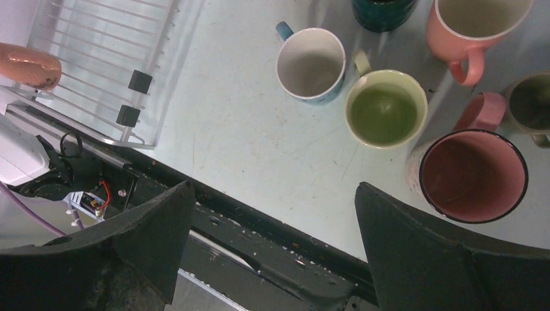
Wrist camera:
nearest pick (the spot at pixel (381, 168), the spot at pixel (470, 214)) - the spot at pixel (470, 214)
the spot at pixel (401, 165) range from camera - 38.0 cm
front-most of the spot at pixel (292, 56), the spot at pixel (480, 285) - the spot at pixel (480, 285)
estimated 3D distance, the spot at pixel (401, 165) to the spot at pixel (470, 214) - 11.7 cm
the spot at pixel (37, 32) depth value - 60.4 cm
depth to the spot at pixel (101, 238) - 7.5 cm
spatial distance the spot at pixel (101, 238) to the spot at pixel (292, 56) - 32.1 cm
distance from the spot at pixel (37, 32) to the spot at pixel (381, 168) - 75.9 cm
